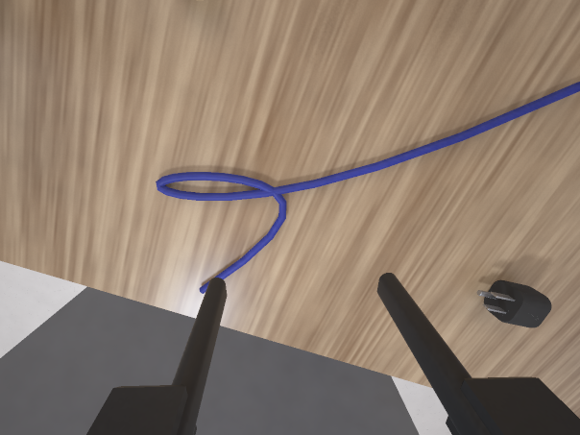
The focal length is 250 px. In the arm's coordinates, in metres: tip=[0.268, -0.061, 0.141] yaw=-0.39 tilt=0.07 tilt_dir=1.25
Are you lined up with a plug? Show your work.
Plug: at (516, 303)
Spot straight below the gripper: (287, 209)
Error right in the picture ≈ 0.182 m
Error up in the picture ≈ -0.078 m
Picture right, in the arm's axes = (cos(yaw), sin(yaw)) = (cos(-0.39), sin(-0.39)) = (0.925, -0.380)
Picture up, in the arm's axes = (-sin(yaw), cos(yaw)) = (0.380, 0.925)
Move = error right * picture right + error up * picture up = 0.182 * (0.925, -0.380) + (-0.078) * (0.380, 0.925) = (0.139, -0.141) m
New position = tip + move = (0.268, -0.061) + (0.139, -0.141) = (0.407, -0.202) m
Length of the move = sqrt(0.139^2 + (-0.141)^2) = 0.198 m
Lined up (within 0.02 m)? 0.198 >= 0.02, so no
